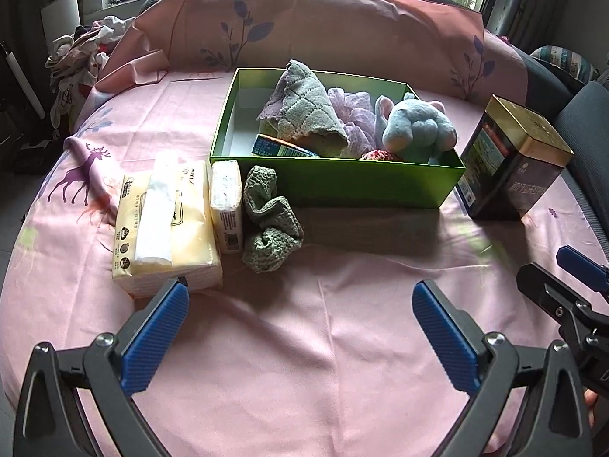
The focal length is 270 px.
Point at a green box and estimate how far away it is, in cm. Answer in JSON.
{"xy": [310, 181], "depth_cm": 26.3}
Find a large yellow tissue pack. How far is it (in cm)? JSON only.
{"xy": [194, 252], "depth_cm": 18.9}
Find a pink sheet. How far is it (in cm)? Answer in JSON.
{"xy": [303, 375], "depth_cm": 18.1}
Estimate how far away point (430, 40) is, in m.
0.517
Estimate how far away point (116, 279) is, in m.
0.165
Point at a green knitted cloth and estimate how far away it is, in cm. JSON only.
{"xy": [267, 248], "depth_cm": 19.7}
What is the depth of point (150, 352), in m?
0.071
